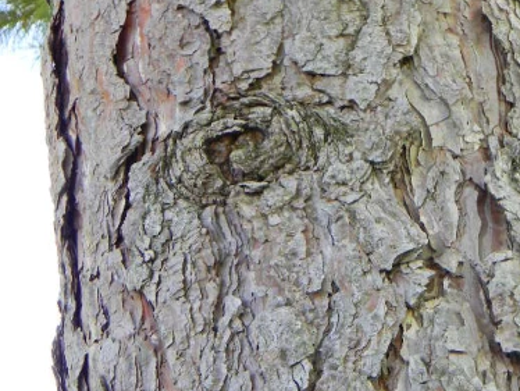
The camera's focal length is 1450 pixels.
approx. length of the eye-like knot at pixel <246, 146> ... 5.3 inches
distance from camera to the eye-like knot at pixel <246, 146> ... 43.0 inches
